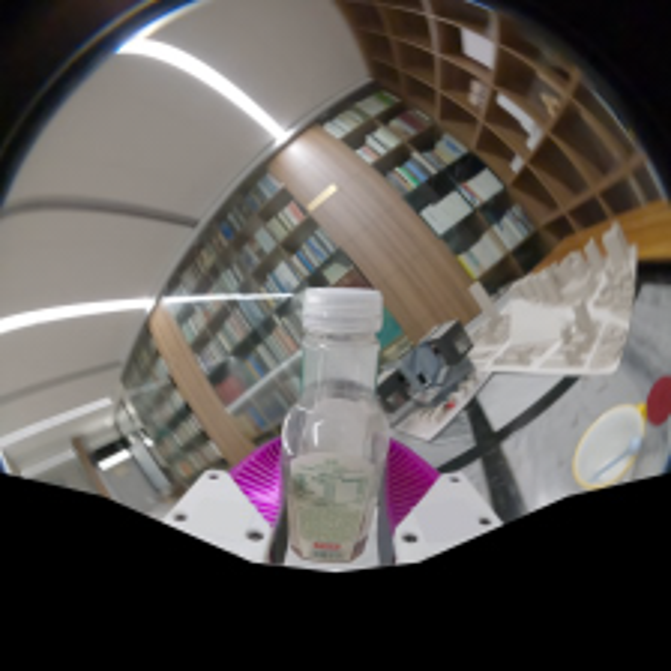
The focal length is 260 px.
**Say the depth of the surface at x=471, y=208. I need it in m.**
1.931 m or so.

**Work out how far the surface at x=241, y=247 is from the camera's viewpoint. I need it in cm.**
Roughly 270.2 cm.

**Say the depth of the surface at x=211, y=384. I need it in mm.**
I'd say 3105 mm.

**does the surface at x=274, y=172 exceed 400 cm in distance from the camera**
No

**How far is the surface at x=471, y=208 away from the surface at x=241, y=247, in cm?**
Roughly 242.4 cm.

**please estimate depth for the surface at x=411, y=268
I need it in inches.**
Somewhere near 85.6 in.

